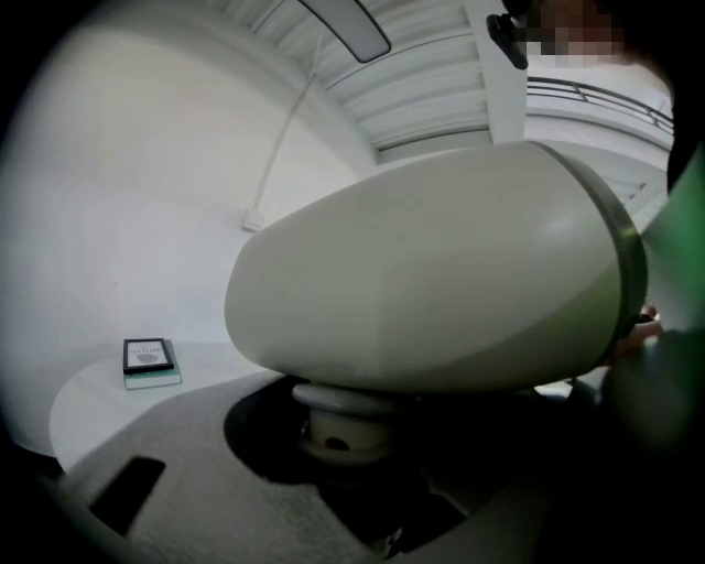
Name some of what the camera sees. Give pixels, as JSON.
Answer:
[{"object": "barrel", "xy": [441, 277]}]

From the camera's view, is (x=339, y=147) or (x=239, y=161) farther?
(x=339, y=147)

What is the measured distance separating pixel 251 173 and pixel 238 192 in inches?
4.88

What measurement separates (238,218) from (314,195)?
511mm

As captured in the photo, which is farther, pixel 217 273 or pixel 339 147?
pixel 339 147

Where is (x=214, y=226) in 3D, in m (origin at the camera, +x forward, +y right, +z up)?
(0.567, -0.588, 0.234)

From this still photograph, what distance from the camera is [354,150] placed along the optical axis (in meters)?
1.244

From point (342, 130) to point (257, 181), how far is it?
0.932 metres

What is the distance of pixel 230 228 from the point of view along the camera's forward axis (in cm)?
62.8

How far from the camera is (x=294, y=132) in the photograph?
78.0 centimetres

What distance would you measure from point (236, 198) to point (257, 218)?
138 mm

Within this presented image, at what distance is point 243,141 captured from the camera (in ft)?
1.895

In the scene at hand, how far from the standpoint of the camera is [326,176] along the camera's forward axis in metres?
1.041

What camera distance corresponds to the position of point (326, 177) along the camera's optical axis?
104.2cm

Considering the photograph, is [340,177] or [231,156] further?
[340,177]

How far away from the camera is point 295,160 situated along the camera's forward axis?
2.728 ft

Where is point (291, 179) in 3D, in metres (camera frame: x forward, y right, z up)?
(0.833, -0.351, 0.586)

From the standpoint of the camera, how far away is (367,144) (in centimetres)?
139.2
